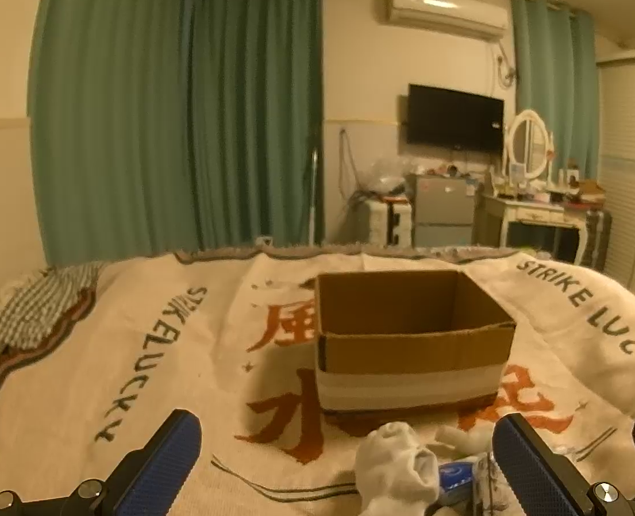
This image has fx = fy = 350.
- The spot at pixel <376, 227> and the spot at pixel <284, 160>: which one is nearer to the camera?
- the spot at pixel <376, 227>
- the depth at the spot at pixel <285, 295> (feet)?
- around 2.2 feet
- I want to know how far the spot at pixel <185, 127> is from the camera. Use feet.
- around 7.3 feet
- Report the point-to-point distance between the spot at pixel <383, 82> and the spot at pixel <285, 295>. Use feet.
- around 6.7 feet
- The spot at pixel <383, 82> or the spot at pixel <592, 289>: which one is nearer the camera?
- the spot at pixel <592, 289>
